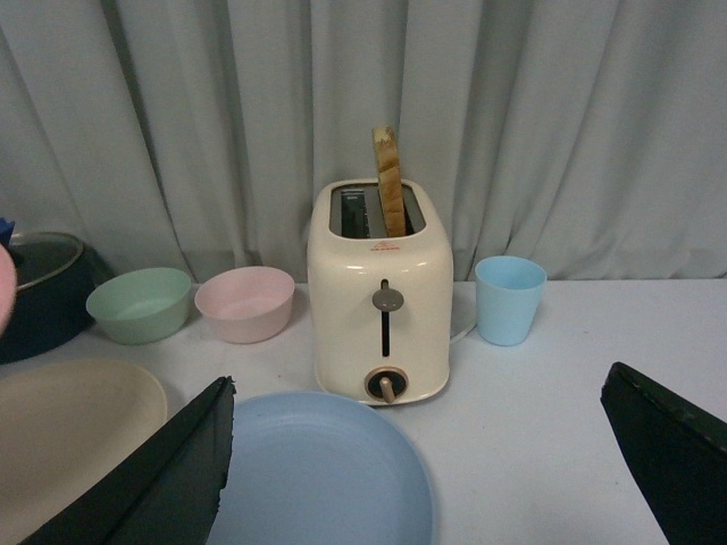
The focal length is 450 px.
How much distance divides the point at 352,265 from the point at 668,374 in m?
0.362

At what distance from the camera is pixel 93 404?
1.446 feet

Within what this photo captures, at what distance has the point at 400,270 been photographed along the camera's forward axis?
0.359 m

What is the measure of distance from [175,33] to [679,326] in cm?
64.0

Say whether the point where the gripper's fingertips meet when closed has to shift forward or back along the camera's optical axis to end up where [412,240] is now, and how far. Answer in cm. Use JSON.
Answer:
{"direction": "forward", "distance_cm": 28.4}

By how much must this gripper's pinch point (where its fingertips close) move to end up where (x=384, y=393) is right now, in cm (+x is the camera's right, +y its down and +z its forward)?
(1.0, 7.9, 29.7)

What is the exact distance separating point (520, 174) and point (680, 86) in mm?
178

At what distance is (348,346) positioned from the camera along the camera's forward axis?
38.7 cm

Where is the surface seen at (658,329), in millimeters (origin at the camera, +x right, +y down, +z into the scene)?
(349, 62, 532)

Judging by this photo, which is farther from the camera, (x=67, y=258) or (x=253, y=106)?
(x=67, y=258)

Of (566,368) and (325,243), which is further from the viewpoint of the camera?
(566,368)

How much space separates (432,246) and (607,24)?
0.282 m

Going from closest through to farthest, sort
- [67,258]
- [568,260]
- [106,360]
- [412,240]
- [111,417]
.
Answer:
1. [412,240]
2. [111,417]
3. [106,360]
4. [67,258]
5. [568,260]

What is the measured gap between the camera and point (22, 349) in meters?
0.506

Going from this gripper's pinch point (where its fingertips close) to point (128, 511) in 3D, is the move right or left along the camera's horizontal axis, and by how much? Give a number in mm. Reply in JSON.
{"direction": "left", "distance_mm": 42}

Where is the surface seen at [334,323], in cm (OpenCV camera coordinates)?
(-2.5, 3.8, 38.0)

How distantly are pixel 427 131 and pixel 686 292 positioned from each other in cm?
41.5

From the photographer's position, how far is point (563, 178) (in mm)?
525

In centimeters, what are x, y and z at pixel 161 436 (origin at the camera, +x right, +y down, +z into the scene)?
(-3.6, 2.8, 8.0)

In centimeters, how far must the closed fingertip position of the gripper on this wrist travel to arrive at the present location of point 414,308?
27.3

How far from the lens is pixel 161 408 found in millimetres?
404

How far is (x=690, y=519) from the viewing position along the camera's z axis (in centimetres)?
7.6

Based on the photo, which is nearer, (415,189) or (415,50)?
(415,50)

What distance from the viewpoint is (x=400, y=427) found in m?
0.415

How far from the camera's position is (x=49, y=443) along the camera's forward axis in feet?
1.323

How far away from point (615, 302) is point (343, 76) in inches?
17.17

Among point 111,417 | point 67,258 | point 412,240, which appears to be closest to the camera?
point 412,240
